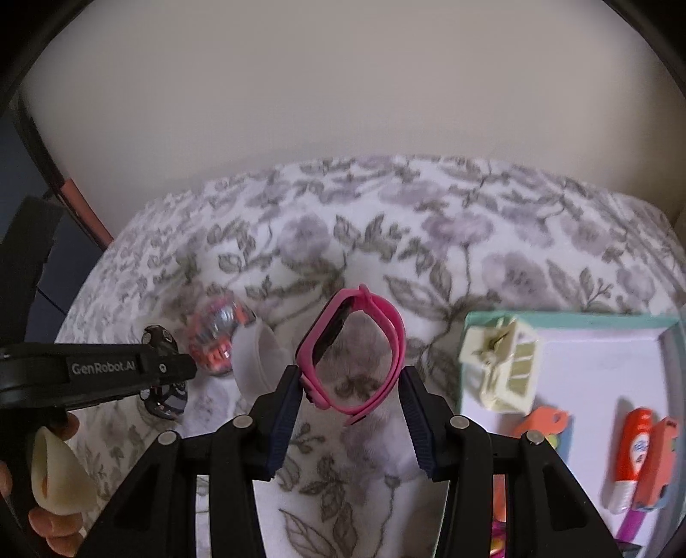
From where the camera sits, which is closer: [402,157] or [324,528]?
[324,528]

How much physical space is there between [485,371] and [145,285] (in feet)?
1.45

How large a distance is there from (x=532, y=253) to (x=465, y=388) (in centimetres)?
14.2

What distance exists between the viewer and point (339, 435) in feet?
0.52

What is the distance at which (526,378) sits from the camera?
0.12m

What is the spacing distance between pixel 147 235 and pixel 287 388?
0.56 m

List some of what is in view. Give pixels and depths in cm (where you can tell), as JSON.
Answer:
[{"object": "teal-edged tray", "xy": [570, 320], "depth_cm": 13.1}, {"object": "white band", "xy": [257, 356]}, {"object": "pink fitness band", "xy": [353, 351]}, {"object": "cream toy house", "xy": [499, 366], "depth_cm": 11.8}]

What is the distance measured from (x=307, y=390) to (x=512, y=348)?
9.9 centimetres

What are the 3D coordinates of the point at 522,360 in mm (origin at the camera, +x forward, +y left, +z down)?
(125, -100, 33)

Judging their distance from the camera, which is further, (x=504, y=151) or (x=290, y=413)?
(x=504, y=151)

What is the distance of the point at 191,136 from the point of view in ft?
1.34

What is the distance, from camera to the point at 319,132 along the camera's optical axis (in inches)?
13.75

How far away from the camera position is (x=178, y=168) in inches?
19.26

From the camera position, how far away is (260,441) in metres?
0.07

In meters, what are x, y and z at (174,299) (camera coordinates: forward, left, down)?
(0.280, 0.217, -0.004)

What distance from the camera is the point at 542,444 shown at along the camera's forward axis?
5.6 centimetres

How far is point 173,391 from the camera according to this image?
0.14m

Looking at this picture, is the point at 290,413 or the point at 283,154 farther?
the point at 283,154
